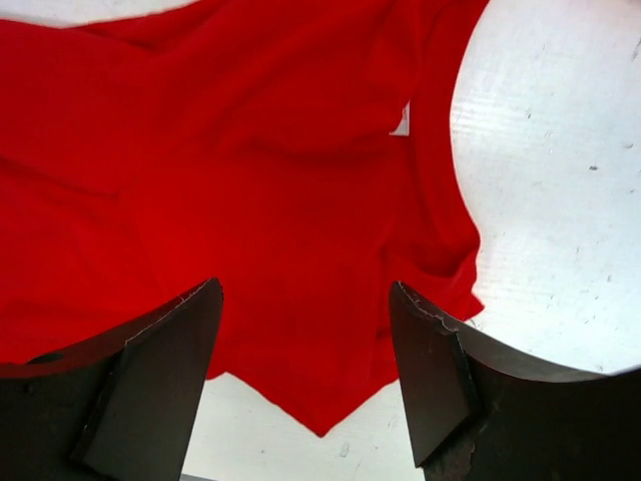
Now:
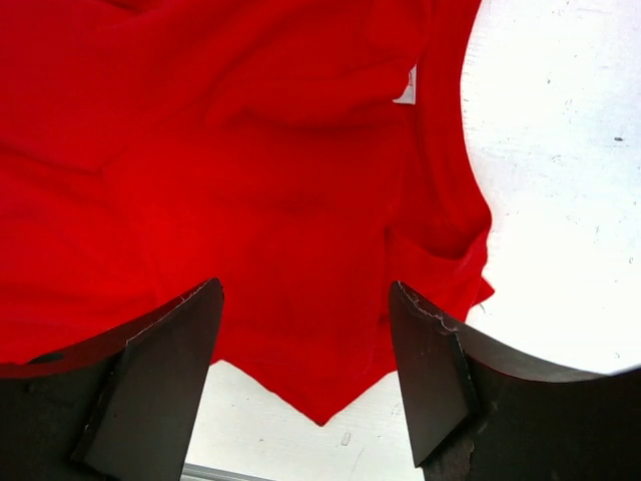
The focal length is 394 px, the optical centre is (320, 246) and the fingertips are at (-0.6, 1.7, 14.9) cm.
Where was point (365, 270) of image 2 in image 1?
[362, 286]
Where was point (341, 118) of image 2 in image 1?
[341, 148]
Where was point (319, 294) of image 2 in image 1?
[320, 308]
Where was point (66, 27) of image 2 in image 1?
[88, 65]
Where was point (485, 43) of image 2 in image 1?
[471, 82]
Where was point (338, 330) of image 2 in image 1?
[337, 343]
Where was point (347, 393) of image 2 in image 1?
[345, 404]
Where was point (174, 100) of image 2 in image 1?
[186, 131]
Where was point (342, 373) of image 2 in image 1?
[341, 384]
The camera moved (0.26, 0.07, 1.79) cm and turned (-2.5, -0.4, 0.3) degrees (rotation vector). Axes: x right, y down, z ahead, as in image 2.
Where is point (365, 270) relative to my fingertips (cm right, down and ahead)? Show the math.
In image 1: (362, 286)
Lens distortion: small
With the camera's turn undone = (362, 286) rotated by (2.5, 0.4, -0.3) degrees = (365, 268)
Disparity in y = 268 − 270 = -2 px, too small to triangulate
Depth ≈ 24.3 cm
Right of the camera = (x − centre x) × depth ÷ focal length = (365 − 320) × 24.3 ÷ 394 = 2.8 cm
Down from the camera = (y − centre y) × depth ÷ focal length = (270 − 246) × 24.3 ÷ 394 = 1.5 cm
Offset = (right, down, depth) − fingertips = (2.8, 1.5, 24.3) − (-0.6, 1.7, 14.9) = (3.4, -0.2, 9.4) cm
Would the fingertips close on that exact spot? no
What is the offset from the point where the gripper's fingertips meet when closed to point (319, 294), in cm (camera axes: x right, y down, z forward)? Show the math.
In image 1: (320, 308)
Lens distortion: small
With the camera's turn undone = (320, 308) rotated by (2.5, 0.4, -0.3) degrees = (323, 290)
Disparity in x = 323 − 319 = 4 px, too small to triangulate
Depth ≈ 25.5 cm
Right of the camera = (x − centre x) × depth ÷ focal length = (319 − 320) × 25.5 ÷ 394 = -0.1 cm
Down from the camera = (y − centre y) × depth ÷ focal length = (294 − 246) × 25.5 ÷ 394 = 3.1 cm
Offset = (right, down, depth) − fingertips = (-0.1, 3.1, 25.5) − (-0.6, 1.7, 14.9) = (0.5, 1.4, 10.6) cm
Would the fingertips close on that exact spot? no
